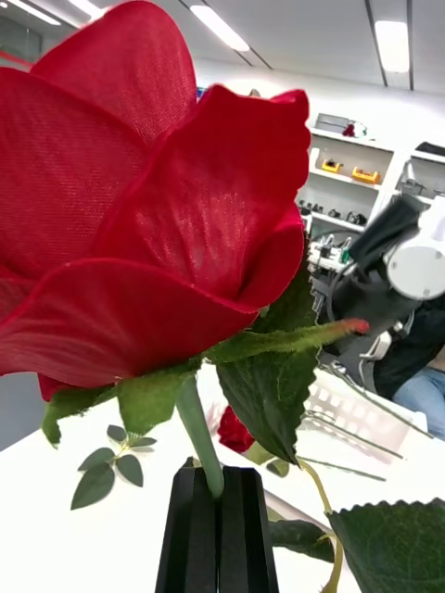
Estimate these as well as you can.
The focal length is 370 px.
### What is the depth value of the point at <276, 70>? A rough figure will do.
5717mm

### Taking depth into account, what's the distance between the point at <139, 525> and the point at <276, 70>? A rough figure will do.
6608mm

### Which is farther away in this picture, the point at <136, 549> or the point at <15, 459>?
the point at <15, 459>

